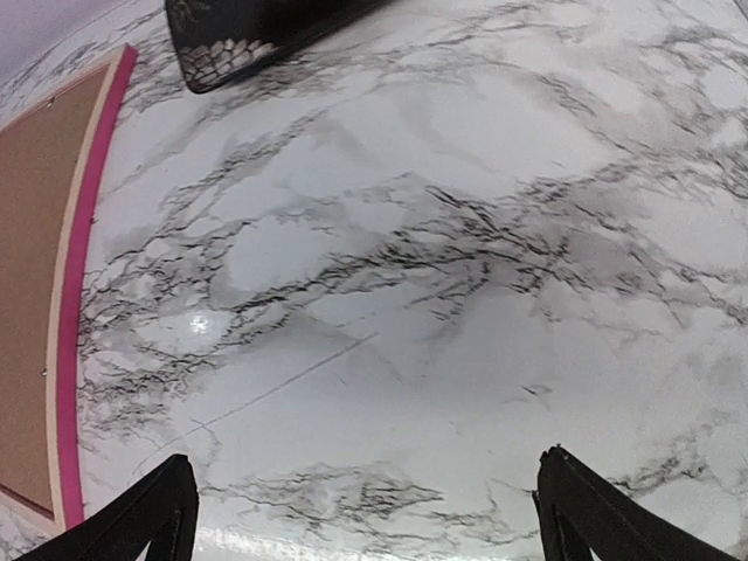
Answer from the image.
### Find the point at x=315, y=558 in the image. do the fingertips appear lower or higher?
higher

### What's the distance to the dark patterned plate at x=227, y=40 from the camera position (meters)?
0.267 m

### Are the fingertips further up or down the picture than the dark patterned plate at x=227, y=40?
down

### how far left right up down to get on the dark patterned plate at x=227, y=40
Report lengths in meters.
0.107 m to the left, 0.138 m up

